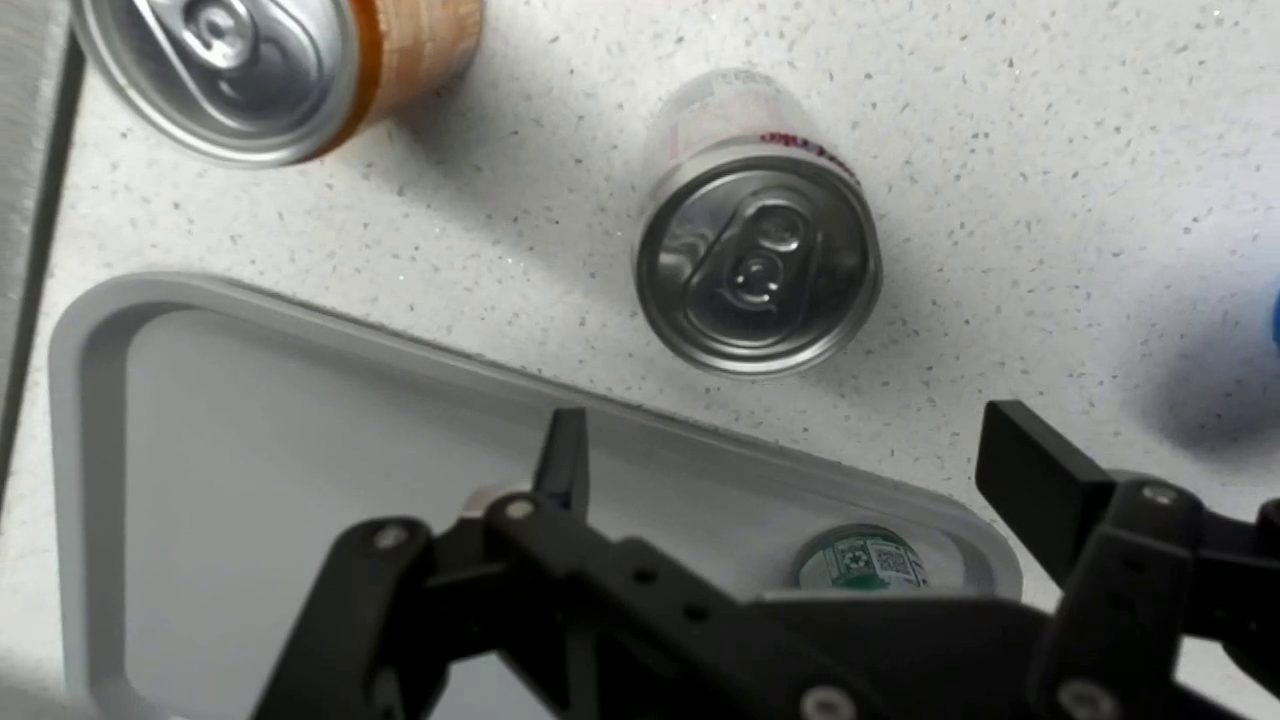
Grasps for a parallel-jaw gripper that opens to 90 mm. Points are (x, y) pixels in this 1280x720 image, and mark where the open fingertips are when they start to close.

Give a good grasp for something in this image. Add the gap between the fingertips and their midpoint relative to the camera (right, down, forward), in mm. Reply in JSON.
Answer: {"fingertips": [[602, 271], [893, 180]], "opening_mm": 76, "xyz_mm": [24, -32, 184]}

